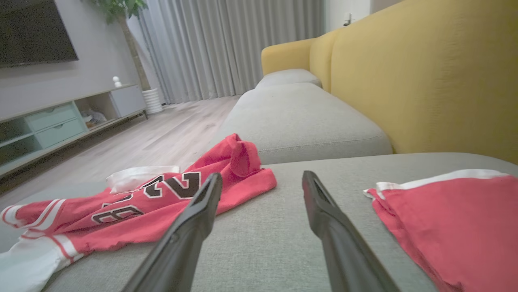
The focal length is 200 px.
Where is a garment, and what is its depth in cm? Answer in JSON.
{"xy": [76, 226], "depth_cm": 26.5}
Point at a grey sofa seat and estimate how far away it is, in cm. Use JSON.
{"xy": [302, 126], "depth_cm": 60.9}
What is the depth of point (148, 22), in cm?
319.7
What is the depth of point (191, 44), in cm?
328.2
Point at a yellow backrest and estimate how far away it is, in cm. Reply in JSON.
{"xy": [425, 57], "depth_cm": 42.9}
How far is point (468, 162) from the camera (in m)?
0.334
